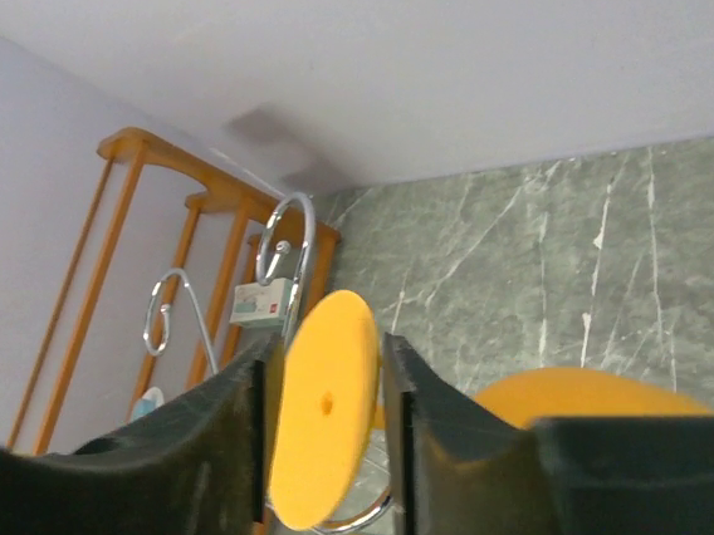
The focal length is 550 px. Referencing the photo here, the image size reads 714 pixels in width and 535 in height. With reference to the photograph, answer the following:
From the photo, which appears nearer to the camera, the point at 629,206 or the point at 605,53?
the point at 605,53

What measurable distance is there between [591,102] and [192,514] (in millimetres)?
482

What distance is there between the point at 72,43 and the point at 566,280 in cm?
58.0

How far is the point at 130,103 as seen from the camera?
0.714 m

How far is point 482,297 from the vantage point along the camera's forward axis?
0.560 meters

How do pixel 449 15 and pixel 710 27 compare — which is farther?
pixel 449 15

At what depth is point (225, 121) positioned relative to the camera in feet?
2.271

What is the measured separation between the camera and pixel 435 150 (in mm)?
614

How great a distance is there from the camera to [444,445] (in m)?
0.071

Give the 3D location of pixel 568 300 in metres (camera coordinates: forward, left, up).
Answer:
(0.494, -0.192, -0.030)

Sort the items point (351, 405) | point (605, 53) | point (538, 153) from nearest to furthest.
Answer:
point (351, 405), point (605, 53), point (538, 153)

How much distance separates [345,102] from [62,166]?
0.362 meters

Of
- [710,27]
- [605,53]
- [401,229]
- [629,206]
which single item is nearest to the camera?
[710,27]

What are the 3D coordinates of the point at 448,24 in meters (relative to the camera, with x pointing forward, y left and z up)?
(0.422, -0.070, 0.187)

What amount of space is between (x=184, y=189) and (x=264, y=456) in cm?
66.8

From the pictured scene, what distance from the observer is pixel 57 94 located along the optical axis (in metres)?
0.660

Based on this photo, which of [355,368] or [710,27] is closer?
[355,368]

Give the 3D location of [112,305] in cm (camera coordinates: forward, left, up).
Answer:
(69.1, 31.2, -4.9)

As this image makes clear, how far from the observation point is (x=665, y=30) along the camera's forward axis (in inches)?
14.65

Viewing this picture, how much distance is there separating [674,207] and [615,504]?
19.63 inches

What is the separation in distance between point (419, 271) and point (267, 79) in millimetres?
267

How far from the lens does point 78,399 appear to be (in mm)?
664

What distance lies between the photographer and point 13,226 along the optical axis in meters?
0.628
